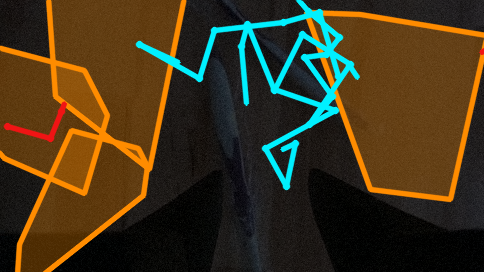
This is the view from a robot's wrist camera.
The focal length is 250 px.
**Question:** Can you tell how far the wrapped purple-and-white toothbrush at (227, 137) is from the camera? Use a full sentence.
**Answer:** The depth at the wrapped purple-and-white toothbrush at (227, 137) is 14.7 centimetres.

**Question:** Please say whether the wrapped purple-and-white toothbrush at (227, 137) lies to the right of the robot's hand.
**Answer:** nope

